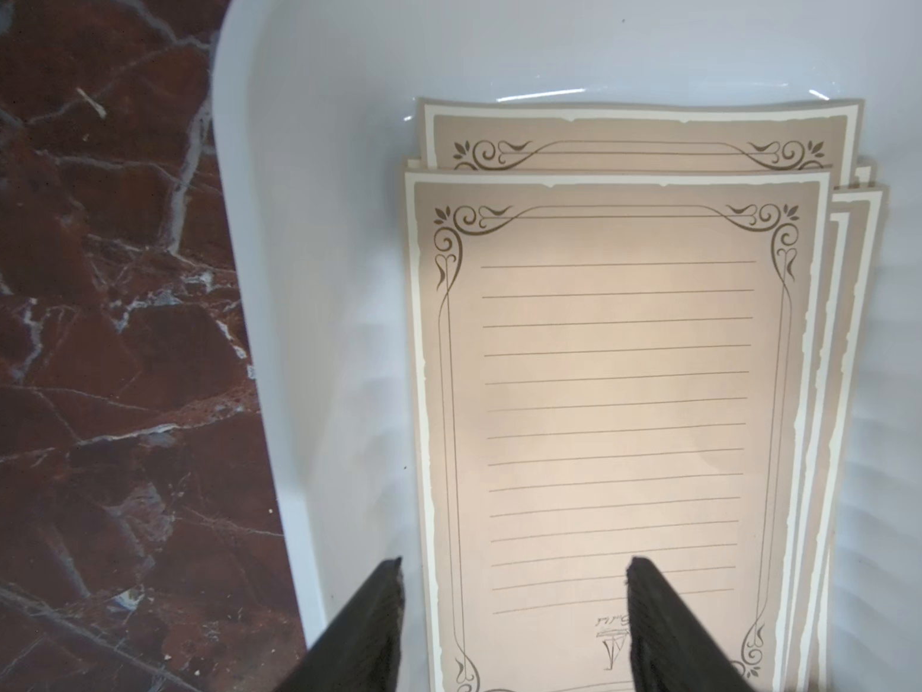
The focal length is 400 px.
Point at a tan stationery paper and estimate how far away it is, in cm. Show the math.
Location: (614, 302)
Opposite edges: (418, 440), (800, 441)
Apparent size = sqrt((800 - 418)**2 + (441 - 440)**2) = 382 px
Physical size ~ 18.6 cm
Distance from the camera = focal length * physical size / apparent size = 400 * 18.6 / 382 = 19.5 cm
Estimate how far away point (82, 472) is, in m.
0.17
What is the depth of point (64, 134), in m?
0.15
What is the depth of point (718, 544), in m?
0.20
